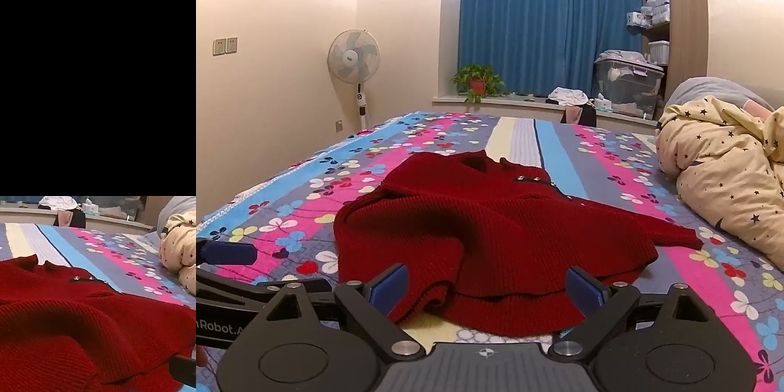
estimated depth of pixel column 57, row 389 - 28.9 centimetres
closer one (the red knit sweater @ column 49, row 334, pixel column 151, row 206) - the red knit sweater @ column 49, row 334
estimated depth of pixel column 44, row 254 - 97.3 centimetres
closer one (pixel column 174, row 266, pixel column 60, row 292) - pixel column 60, row 292
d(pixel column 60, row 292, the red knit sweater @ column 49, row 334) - 22.1 centimetres
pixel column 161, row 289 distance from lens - 91.0 centimetres
